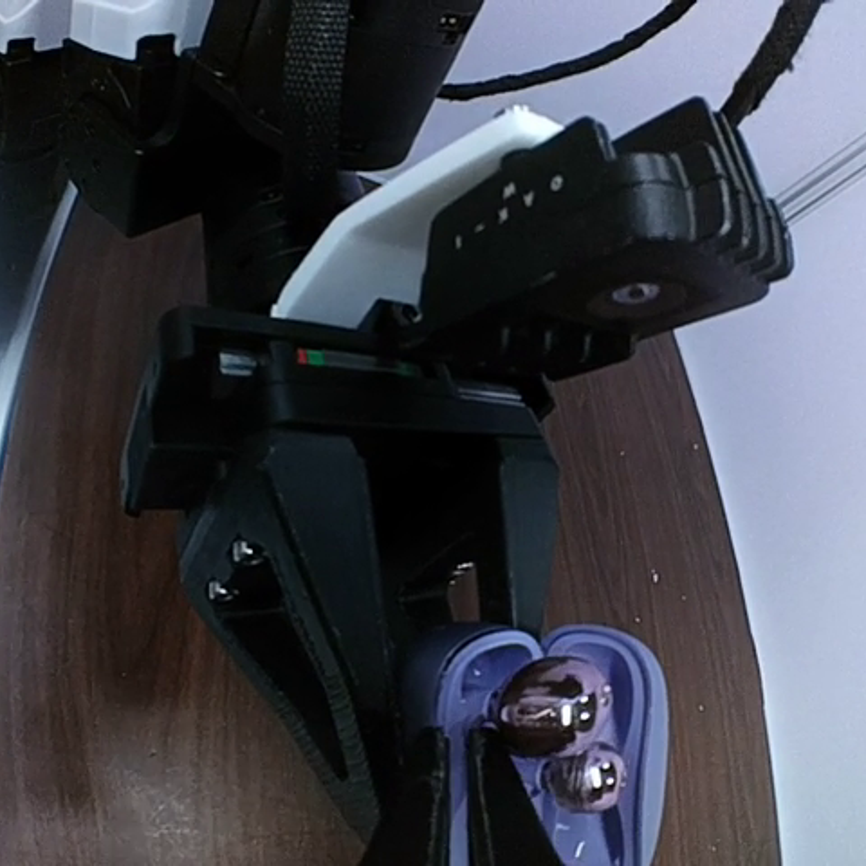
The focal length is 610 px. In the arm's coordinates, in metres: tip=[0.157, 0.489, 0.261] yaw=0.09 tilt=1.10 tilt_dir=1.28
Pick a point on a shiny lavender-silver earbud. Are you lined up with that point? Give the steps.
Shiny lavender-silver earbud: at (551, 711)
Going straight down, the gripper lands at: (177, 749)
Gap right in the picture ≈ 0.005 m
Gap up in the picture ≈ 0.007 m
Picture right, in the arm's axes = (cos(yaw), sin(yaw)) = (cos(0.09), sin(0.09)) = (0.996, 0.090)
Picture up, in the arm's axes = (-sin(yaw), cos(yaw)) = (-0.090, 0.996)
Move = gap right × picture right + gap up × picture up = 0.005 × (0.996, 0.090) + 0.007 × (-0.090, 0.996) = (0.004, 0.007) m
Target = tip + move = (0.157, 0.489) + (0.004, 0.007) = (0.161, 0.496) m
Distance to move = √(0.004² + 0.007²) = 0.008 m
Lined up (within 0.02 m)? 0.008 < 0.02, so yes
